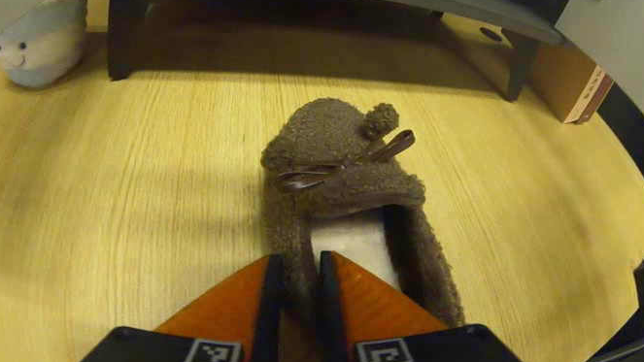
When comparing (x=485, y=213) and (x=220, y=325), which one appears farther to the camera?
(x=485, y=213)

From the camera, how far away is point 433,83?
34.2cm

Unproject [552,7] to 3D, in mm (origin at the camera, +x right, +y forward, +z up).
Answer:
(300, 250, 221)

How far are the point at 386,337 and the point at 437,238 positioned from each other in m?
0.158

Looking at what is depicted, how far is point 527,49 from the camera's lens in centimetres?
30.1

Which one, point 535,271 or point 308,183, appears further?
point 535,271

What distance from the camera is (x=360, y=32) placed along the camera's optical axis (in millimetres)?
378

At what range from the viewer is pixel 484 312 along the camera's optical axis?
200 millimetres

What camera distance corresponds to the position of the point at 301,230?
0.518 feet

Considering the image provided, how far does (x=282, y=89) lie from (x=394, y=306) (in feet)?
0.806

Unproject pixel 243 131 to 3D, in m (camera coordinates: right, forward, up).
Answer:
(-0.066, 0.251, 0.046)

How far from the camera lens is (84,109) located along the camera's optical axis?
0.733 feet

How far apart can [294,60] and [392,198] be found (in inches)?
9.29

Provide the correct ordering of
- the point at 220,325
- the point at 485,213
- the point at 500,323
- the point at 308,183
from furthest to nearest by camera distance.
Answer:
the point at 485,213 > the point at 500,323 > the point at 308,183 > the point at 220,325

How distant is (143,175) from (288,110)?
0.144 metres

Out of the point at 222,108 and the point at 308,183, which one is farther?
the point at 222,108

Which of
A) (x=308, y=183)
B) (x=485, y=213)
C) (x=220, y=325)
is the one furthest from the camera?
(x=485, y=213)

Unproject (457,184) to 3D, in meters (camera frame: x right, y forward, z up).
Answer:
(0.123, 0.265, -0.009)

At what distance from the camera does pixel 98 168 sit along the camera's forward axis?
7.89 inches

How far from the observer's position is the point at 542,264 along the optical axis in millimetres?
231

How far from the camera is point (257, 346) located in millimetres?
85

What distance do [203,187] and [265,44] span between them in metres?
0.216

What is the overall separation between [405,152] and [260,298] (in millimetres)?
202
